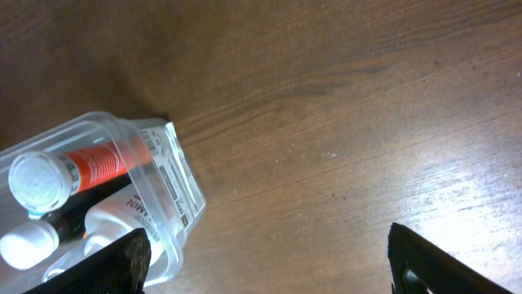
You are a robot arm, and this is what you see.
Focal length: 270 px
Before approaching the white cap at (29, 243), how far must I move horizontally and vertically to be lined up?
16.3 cm left and 6.9 cm down
Tell me the distance from the camera to the white cap at (29, 243).
18.6 cm
How far would the fingers have to move in a straight line to touch the container at (164, 180)?
13.9 cm
